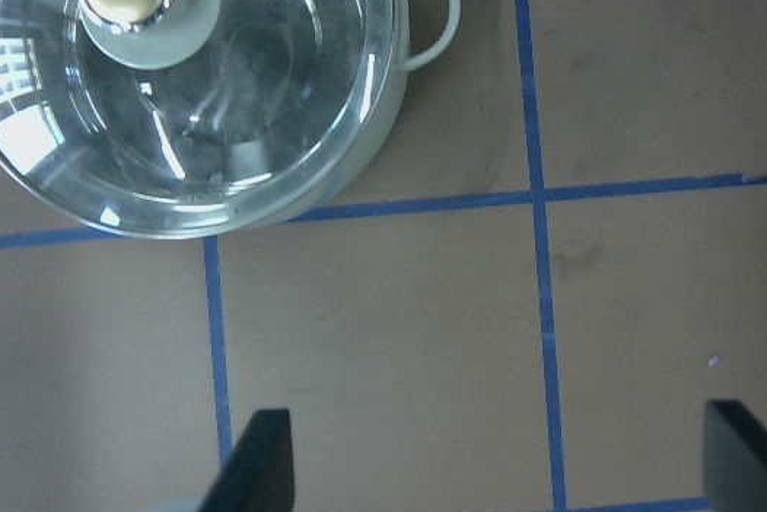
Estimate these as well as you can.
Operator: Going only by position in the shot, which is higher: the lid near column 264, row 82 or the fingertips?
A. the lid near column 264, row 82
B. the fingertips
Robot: A.
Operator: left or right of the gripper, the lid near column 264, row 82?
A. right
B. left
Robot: B.
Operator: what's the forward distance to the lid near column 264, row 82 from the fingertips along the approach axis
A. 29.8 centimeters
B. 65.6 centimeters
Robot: A.
